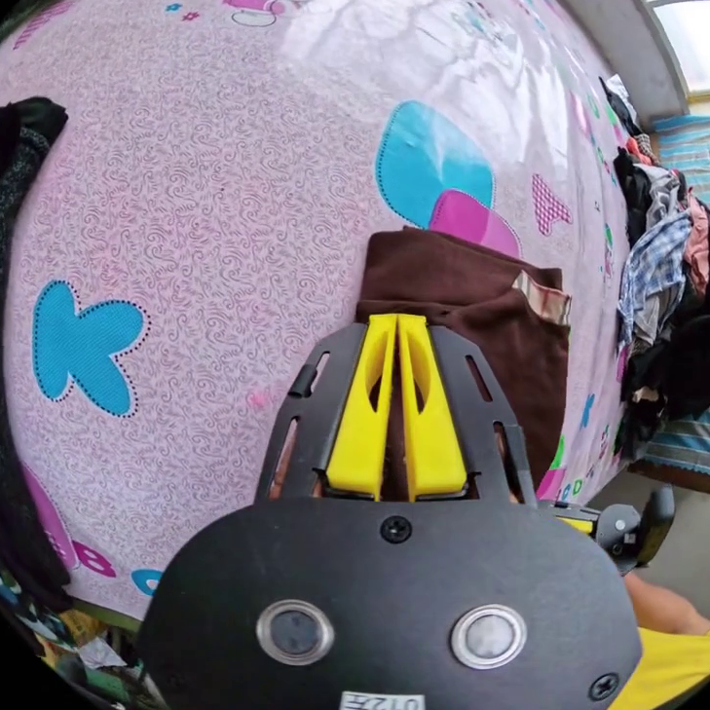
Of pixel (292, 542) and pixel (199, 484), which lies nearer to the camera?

Pixel (292, 542).

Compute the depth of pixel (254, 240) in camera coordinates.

0.168 meters.

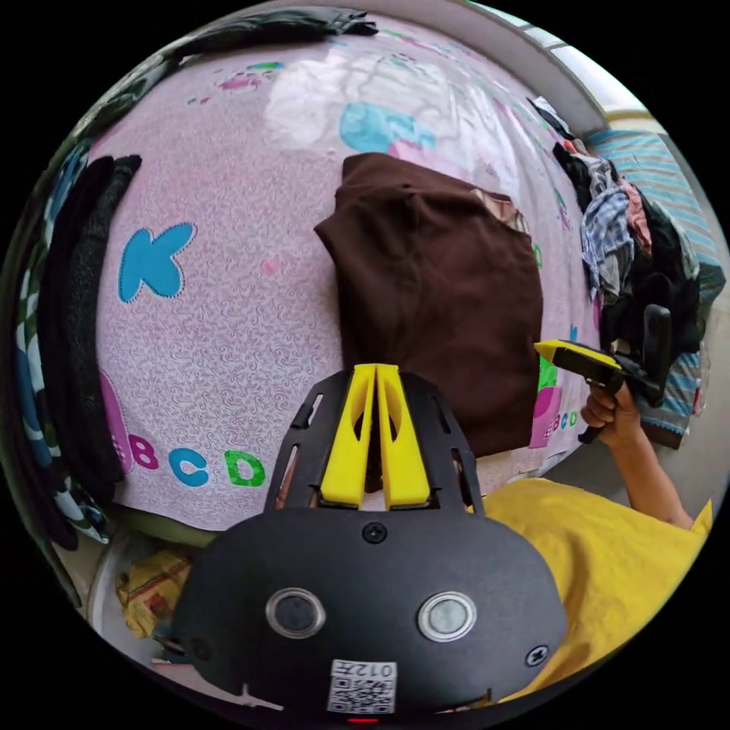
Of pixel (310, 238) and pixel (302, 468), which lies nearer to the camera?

Pixel (302, 468).

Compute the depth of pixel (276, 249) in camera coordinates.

0.172 meters.

